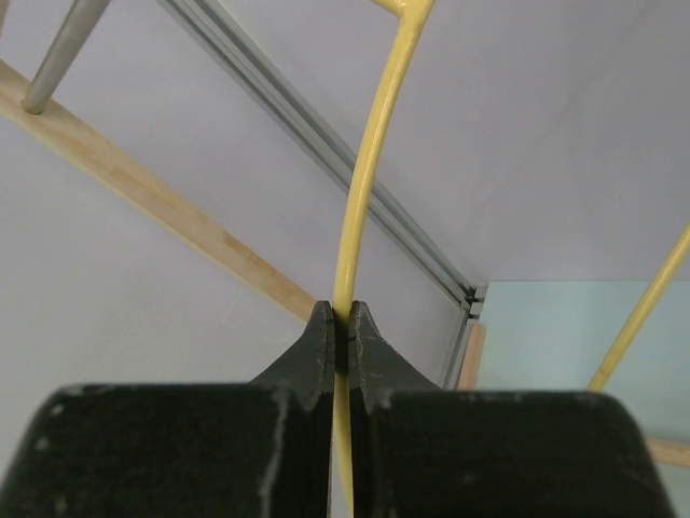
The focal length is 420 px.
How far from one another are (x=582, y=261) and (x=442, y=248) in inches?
7.47

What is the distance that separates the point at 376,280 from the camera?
0.586 m

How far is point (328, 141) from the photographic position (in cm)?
50.9

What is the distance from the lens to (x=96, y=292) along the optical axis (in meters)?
0.355

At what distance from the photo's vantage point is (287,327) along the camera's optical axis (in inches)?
19.15

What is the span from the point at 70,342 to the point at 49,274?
58 mm

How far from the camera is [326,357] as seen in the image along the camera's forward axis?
0.312 feet

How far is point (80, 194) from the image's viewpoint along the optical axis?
35.0cm

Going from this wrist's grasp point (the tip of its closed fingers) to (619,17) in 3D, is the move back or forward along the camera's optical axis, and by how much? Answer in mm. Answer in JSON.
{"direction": "forward", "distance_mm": 136}

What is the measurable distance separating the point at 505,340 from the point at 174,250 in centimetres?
44.7

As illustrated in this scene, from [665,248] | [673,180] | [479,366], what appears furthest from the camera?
[479,366]

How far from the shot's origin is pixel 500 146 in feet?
1.390

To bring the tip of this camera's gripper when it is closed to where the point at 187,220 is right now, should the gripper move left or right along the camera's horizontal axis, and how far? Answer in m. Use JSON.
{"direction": "left", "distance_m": 0.116}

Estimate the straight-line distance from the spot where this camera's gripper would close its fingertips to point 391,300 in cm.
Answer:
46.1

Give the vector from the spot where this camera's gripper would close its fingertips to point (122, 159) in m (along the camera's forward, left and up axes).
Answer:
(0.128, 0.148, 0.086)

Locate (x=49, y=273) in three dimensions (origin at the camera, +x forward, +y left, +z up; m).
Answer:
(0.333, 0.240, -0.009)

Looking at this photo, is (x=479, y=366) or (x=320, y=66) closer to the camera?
(x=320, y=66)

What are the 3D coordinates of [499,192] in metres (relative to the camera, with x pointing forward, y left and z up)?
(0.483, -0.174, 0.080)

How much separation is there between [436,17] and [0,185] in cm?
36.0

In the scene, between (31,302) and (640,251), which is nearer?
(31,302)

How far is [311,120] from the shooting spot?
48.9 cm

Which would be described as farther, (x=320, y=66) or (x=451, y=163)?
(x=451, y=163)

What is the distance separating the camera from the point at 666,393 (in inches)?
17.16

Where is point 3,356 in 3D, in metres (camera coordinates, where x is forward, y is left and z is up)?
(0.312, 0.258, -0.070)

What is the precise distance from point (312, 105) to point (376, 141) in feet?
1.337

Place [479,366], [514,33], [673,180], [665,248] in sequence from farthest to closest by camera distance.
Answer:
[479,366]
[665,248]
[673,180]
[514,33]

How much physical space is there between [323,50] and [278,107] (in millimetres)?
89
